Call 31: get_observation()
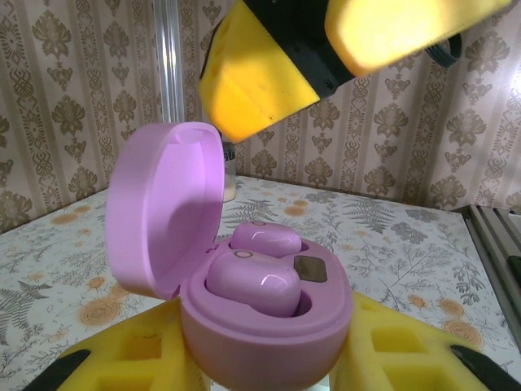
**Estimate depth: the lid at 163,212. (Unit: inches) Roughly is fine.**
3 in.

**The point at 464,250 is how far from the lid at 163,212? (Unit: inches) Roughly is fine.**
22 in.

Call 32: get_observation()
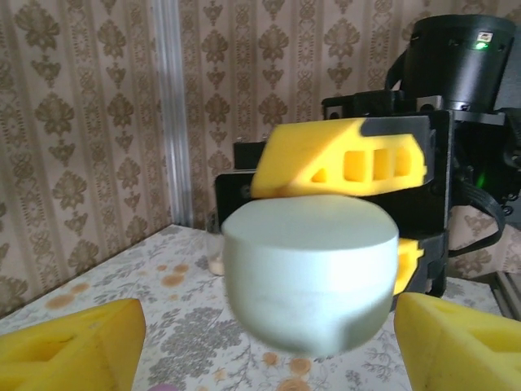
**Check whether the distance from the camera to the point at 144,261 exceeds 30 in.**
No.

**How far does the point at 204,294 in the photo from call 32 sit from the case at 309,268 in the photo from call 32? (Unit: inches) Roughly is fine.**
20 in.

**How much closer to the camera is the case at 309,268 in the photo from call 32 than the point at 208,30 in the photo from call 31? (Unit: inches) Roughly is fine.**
27 in.

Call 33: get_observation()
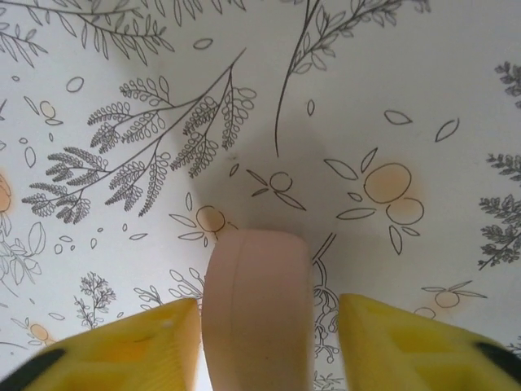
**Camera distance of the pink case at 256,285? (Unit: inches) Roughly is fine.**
3 in.

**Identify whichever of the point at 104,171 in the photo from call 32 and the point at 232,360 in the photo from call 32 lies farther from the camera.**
The point at 104,171 in the photo from call 32.

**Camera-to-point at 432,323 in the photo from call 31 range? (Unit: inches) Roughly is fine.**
14 in.

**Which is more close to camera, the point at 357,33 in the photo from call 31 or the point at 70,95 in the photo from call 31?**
The point at 357,33 in the photo from call 31.

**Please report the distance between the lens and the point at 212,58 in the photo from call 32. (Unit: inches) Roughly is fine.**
28 in.

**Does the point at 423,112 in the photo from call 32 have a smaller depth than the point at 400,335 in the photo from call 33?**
No.

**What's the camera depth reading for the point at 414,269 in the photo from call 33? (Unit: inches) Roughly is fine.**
4 in.

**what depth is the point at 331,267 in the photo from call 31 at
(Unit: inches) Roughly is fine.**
3 in.

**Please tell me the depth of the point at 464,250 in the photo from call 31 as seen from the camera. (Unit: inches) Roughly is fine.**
20 in.

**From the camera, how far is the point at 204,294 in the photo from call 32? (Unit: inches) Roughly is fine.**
21 in.

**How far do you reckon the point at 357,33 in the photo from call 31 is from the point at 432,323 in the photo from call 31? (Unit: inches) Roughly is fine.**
15 in.

